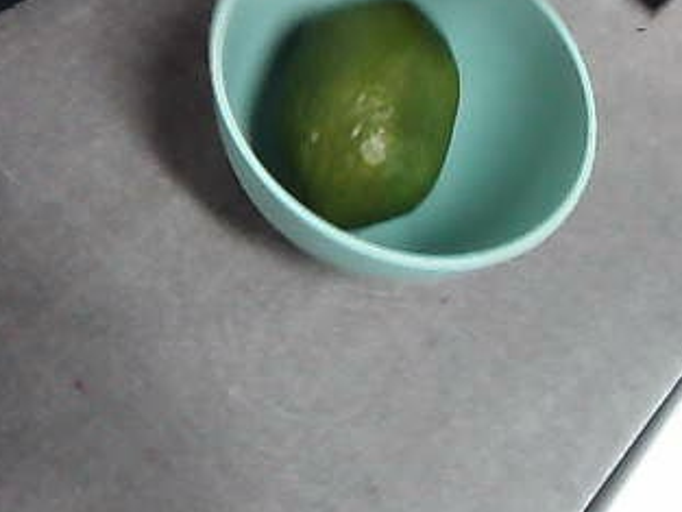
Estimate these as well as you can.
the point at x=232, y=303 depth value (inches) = 12.8
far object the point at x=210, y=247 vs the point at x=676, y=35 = point at x=676, y=35
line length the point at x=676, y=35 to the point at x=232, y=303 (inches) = 9.5
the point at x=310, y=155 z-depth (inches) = 12.0
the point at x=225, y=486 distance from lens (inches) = 11.9
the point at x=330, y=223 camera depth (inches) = 12.4
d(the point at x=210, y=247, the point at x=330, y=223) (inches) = 1.7
